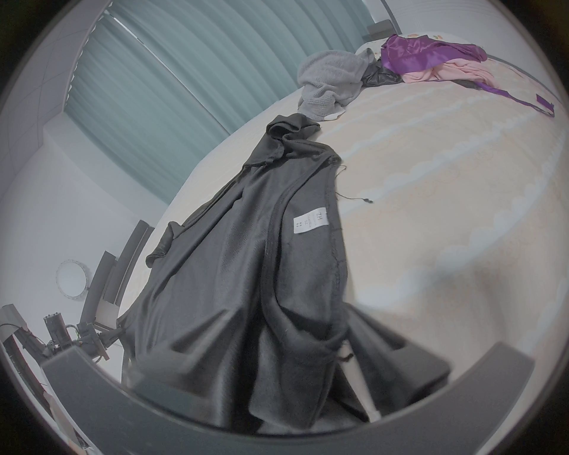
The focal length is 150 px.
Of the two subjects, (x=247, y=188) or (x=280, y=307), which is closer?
(x=280, y=307)

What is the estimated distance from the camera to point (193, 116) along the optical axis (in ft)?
3.804

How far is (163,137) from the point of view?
4.156 feet

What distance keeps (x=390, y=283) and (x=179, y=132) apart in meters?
1.968

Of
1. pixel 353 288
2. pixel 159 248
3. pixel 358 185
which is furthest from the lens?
pixel 159 248

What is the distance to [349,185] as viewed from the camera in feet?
0.456

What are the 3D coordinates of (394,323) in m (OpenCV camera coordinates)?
(0.063, 0.054, 0.066)

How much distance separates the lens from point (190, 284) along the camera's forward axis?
198mm

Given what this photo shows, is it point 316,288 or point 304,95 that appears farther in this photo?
point 304,95

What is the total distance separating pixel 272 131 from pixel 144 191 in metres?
2.678

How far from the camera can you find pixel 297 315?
0.093 meters

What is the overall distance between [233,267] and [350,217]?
4.54 inches

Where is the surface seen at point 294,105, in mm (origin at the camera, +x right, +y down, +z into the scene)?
(40, -472, 492)

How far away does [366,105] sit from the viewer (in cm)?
21.3

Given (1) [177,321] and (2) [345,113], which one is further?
(2) [345,113]

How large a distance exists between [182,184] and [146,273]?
1849 millimetres

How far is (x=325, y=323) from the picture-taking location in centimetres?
8.4

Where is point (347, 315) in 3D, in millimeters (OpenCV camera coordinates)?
(36, 50, 76)

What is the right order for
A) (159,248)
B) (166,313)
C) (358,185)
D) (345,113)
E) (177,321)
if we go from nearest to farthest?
(358,185) < (177,321) < (166,313) < (345,113) < (159,248)

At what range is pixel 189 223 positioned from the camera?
0.325 m

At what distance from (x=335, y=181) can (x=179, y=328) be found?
0.865ft

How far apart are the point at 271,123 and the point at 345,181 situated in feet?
0.470

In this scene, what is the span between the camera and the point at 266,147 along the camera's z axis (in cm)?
23.3
